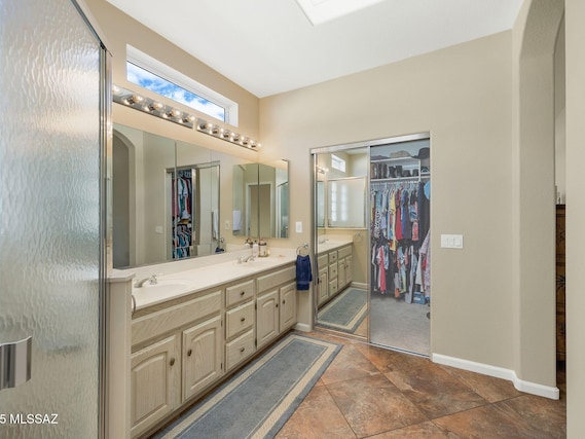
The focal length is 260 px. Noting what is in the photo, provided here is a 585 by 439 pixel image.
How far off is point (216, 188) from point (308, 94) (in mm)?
1522

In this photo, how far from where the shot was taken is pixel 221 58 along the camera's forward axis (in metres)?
2.54

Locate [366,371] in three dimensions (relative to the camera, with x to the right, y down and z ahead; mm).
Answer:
(629, 1282, 2187)

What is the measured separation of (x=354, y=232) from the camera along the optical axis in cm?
293

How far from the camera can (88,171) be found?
3.34ft

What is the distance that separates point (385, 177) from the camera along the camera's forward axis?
8.59 ft

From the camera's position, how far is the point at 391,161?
258 cm

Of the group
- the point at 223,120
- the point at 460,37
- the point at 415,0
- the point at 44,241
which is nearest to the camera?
the point at 44,241

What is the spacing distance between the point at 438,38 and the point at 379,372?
2873 mm

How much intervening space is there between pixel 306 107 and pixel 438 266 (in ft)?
7.15

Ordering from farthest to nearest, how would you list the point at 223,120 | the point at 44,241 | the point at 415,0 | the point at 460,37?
the point at 223,120 → the point at 460,37 → the point at 415,0 → the point at 44,241

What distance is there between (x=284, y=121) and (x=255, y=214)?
46.5 inches

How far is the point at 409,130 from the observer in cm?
244

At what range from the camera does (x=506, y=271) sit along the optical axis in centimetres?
208

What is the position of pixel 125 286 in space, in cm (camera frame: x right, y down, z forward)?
(-72, 29, 114)

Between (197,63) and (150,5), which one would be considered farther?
(197,63)

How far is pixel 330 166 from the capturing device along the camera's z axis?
305cm

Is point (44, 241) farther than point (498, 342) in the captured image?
No

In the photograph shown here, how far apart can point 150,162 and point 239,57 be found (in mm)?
1337

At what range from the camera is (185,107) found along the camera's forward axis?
8.18 ft

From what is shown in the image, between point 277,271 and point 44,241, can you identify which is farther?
point 277,271

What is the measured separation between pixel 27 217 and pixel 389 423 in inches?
81.3

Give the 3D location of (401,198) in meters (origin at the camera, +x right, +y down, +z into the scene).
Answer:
(1.08, -0.20, 2.55)
